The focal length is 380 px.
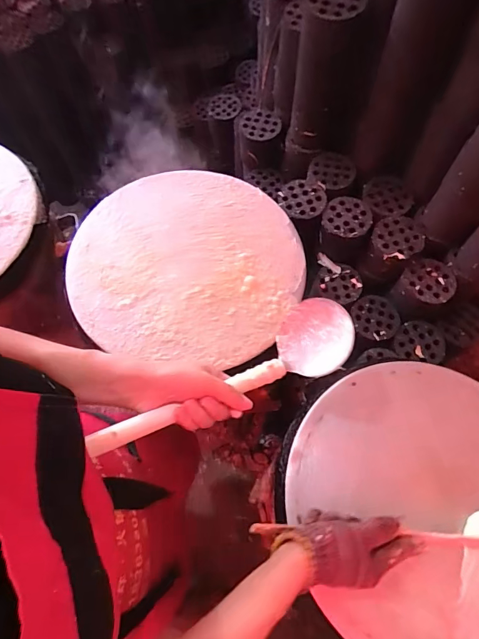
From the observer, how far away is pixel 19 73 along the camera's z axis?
1123 millimetres

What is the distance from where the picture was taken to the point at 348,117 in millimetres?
771

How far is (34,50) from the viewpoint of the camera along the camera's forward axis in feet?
3.534

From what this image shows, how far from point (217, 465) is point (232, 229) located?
85.2 centimetres

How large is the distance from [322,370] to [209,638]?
275mm

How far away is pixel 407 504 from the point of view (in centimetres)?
47.8

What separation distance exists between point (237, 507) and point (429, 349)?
0.749 m

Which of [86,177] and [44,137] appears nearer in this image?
[44,137]

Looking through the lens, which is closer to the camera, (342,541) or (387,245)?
(342,541)

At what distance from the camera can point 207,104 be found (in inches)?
42.80

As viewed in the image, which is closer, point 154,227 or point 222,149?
point 154,227

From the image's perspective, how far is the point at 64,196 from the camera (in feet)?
5.134

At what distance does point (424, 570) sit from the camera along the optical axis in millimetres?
462

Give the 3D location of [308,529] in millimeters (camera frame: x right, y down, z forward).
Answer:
(74, 224, 410)

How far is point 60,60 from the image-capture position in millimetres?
1067

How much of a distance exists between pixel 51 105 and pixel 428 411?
4.277ft

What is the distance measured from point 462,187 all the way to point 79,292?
2.141 feet

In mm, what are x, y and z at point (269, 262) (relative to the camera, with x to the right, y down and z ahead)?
(48, -90, 615)

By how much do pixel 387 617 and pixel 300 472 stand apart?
0.181m

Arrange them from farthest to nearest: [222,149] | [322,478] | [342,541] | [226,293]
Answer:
1. [222,149]
2. [226,293]
3. [322,478]
4. [342,541]

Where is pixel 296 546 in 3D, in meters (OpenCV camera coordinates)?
(0.059, 0.238, 0.403)

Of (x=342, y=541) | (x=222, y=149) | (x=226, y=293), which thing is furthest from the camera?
(x=222, y=149)

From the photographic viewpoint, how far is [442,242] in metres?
0.765
